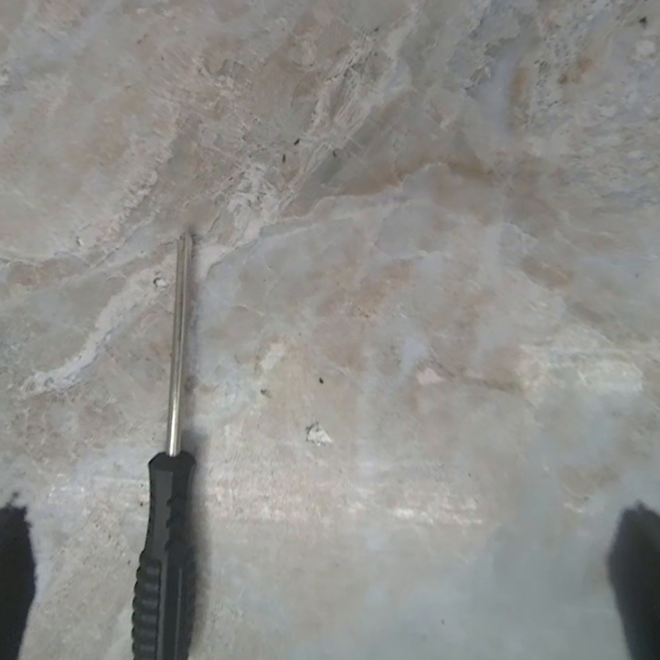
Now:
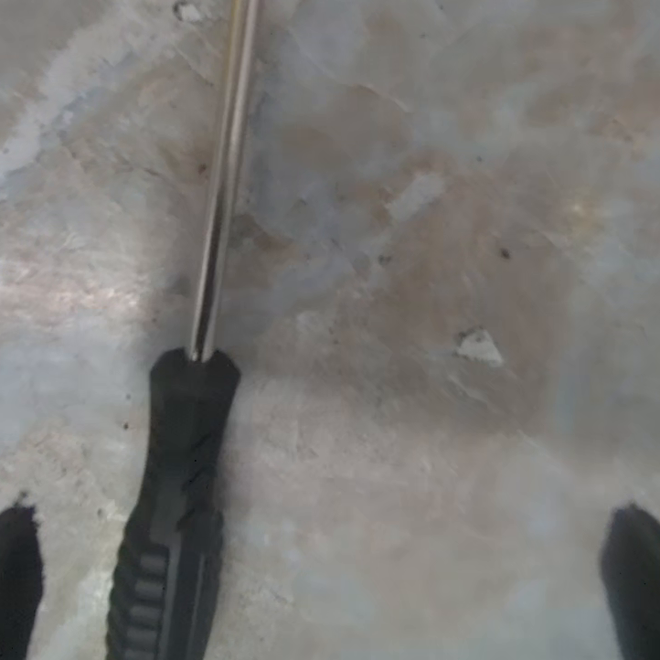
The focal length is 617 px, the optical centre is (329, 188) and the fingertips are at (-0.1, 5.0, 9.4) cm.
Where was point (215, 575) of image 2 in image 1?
[192, 594]
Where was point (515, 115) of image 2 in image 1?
[312, 311]
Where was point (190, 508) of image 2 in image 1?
[172, 538]
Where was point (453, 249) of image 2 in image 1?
[296, 381]
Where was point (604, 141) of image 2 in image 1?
[356, 318]
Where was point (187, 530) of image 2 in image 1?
[170, 552]
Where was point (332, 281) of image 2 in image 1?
[239, 406]
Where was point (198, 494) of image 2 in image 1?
[176, 530]
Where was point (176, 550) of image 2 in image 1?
[165, 564]
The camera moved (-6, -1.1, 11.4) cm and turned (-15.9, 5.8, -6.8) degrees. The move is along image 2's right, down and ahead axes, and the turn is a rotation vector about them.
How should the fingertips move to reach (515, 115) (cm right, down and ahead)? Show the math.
In image 1: (312, 311)
Lens distortion: small
With the camera's turn undone = (312, 311) rotated by (15.9, -5.8, 6.8) degrees = (245, 132)
Disparity in x = 245 − 515 = -270 px
Pixels from centre = 245 − 329 = -84 px
Depth = (focal length × move right − pixels from centre × move ahead) ÷ disparity = (617 × (-6) − (-84) × 11.4) ÷ (-270) = (-3702 − (-957.6)) ÷ (-270) = -2744.4 ÷ (-270) = 10.2 cm
Right of the camera = (x − centre x) × depth ÷ focal length = (515 − 329) × 10.2 ÷ 617 = 3.1 cm
Down from the camera = (y − centre y) × depth ÷ focal length = (115 − 188) × 10.2 ÷ 617 = -1.2 cm
From the fingertips = (right, down, depth) − fingertips = (3.1, -1.2, 10.2) − (-0.1, 5.0, 9.4) = (3.2, -6.2, 0.8) cm
Would closing now pinch that exact spot? no
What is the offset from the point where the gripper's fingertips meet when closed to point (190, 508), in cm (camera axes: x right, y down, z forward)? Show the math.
In image 1: (172, 538)
Lens distortion: small, but non-square pixels can throw off triangulation
Depth by eye ≈ 10.9 cm
Right of the camera ≈ -2.4 cm
Down from the camera ≈ 5.3 cm
From the fingertips = (right, down, depth) − fingertips = (-2.4, 5.3, 10.9) − (-0.1, 5.0, 9.4) = (-2.3, 0.3, 1.5) cm
Would closing now pinch that exact spot? maybe
